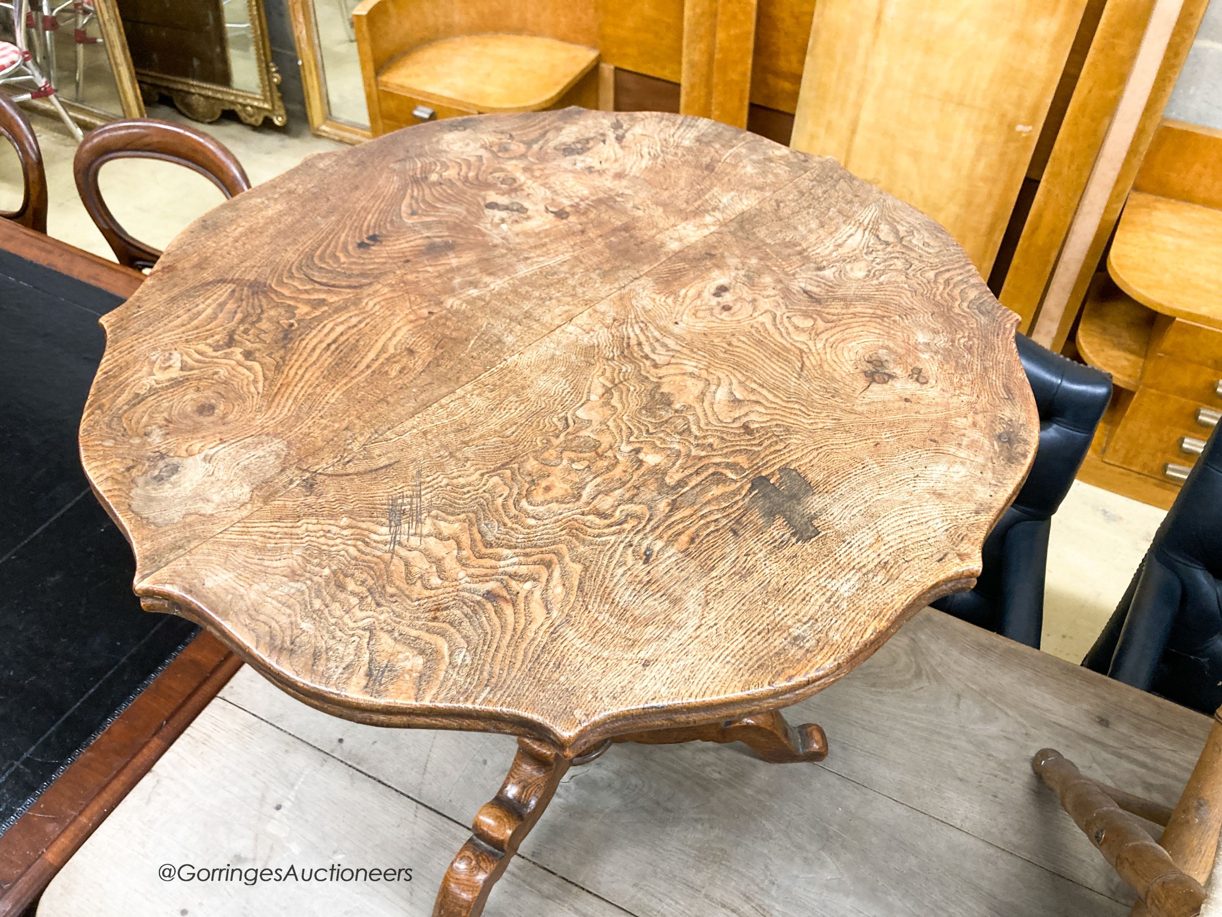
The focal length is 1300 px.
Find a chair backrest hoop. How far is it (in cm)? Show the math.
Location: (148, 148)
Endpoints: (81, 197), (224, 144)
Apparent size = √((224 - 81)² + (197 - 144)²) = 153 px
True size ≈ 36.0 cm
Depth = focal length · true size / apparent size = 1300 · 36.0 / 153 = 305.9 cm
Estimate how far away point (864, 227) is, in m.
2.66
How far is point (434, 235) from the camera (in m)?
2.62
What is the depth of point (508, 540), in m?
2.00
